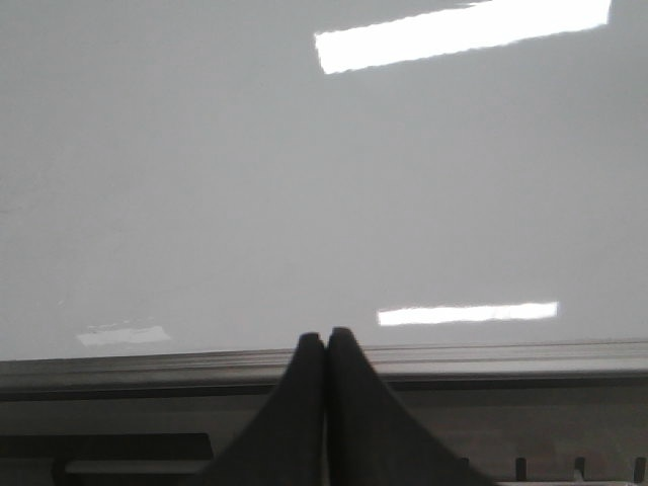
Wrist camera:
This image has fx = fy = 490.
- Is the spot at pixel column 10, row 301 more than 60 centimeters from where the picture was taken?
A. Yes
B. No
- B
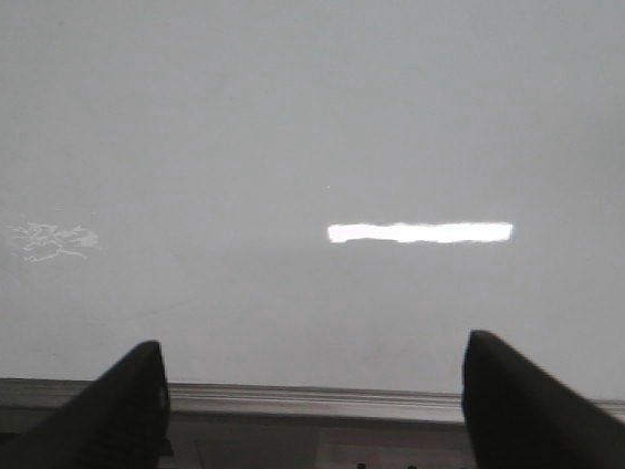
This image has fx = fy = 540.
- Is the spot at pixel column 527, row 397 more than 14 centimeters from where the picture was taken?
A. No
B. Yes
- A
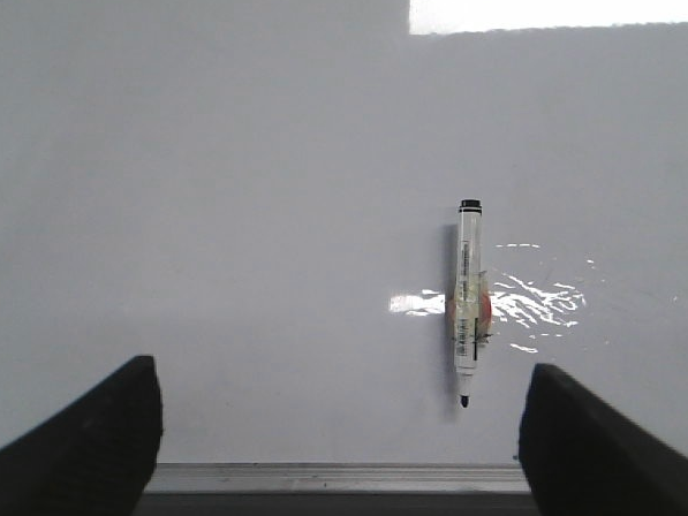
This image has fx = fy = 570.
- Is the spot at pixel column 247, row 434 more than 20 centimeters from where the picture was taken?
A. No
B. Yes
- B
